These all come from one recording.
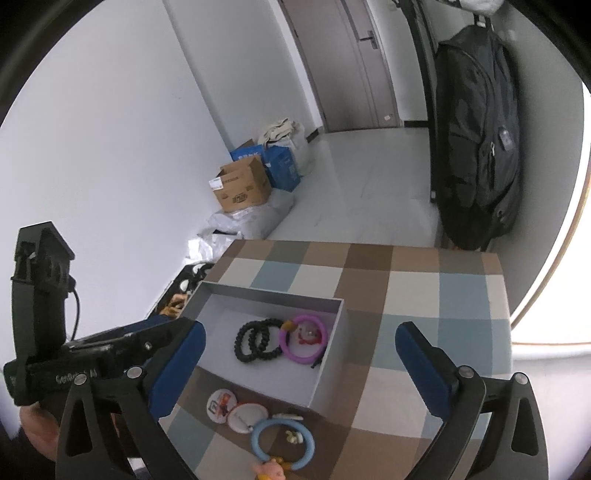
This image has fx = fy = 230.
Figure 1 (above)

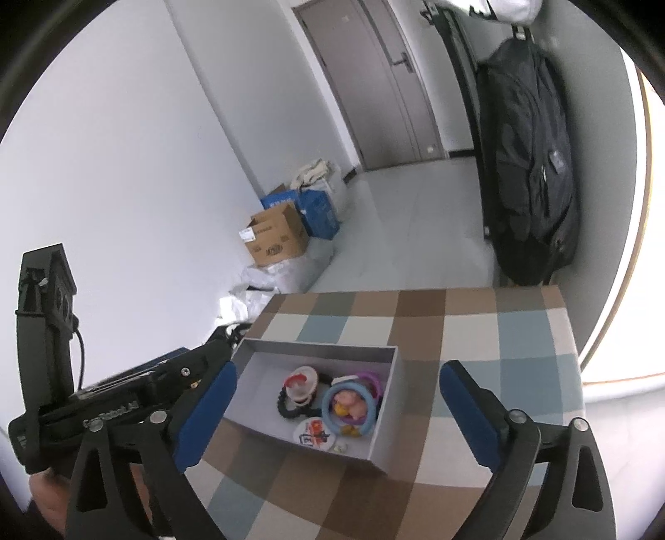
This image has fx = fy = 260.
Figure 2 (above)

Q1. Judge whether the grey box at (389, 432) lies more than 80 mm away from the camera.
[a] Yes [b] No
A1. [a]

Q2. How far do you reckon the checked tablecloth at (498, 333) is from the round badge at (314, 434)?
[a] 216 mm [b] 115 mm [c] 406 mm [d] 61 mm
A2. [a]

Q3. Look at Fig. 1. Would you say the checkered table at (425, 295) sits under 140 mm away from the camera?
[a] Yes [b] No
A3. [b]

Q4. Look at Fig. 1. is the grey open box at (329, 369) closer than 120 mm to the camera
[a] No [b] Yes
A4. [a]

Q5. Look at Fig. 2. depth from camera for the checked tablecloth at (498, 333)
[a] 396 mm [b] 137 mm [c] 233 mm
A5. [c]

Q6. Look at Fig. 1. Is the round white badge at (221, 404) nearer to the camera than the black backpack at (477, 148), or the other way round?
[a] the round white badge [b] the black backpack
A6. [a]

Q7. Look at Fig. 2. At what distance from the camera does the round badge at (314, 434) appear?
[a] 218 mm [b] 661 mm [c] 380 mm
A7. [a]

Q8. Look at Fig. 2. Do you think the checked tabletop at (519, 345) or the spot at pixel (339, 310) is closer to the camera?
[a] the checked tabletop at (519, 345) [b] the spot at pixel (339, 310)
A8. [a]

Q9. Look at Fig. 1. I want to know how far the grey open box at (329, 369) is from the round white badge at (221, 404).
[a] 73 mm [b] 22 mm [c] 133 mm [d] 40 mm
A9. [c]

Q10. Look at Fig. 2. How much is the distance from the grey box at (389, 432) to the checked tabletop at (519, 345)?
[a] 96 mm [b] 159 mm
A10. [b]

